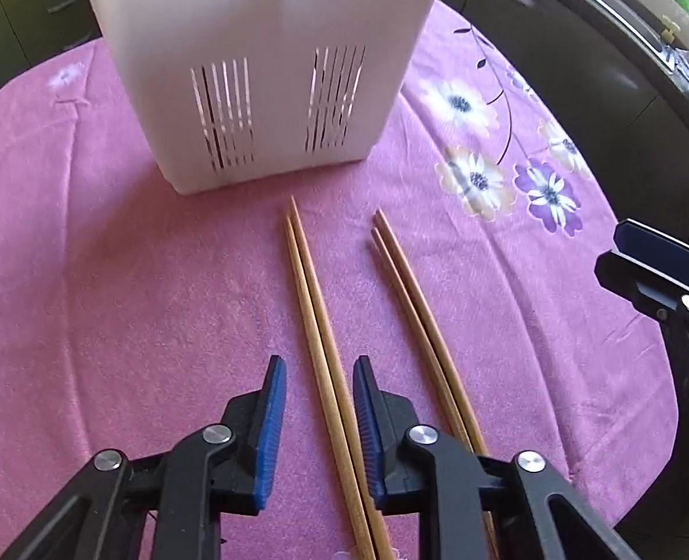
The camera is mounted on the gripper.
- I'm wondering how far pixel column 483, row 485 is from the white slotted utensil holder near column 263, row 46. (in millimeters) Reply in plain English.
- In the real scene, the white slotted utensil holder near column 263, row 46 and pixel column 483, row 485 are separated by 161 mm, point to point.
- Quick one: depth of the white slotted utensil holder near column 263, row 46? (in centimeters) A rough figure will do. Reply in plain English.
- The distance from the camera to the white slotted utensil holder near column 263, row 46 is 12 cm.
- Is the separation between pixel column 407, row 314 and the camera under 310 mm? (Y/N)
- Y
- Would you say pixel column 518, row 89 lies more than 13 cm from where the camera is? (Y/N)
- Y
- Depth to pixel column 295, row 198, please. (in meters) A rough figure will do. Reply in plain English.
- Pixel column 295, row 198 sits 0.21 m from the camera.
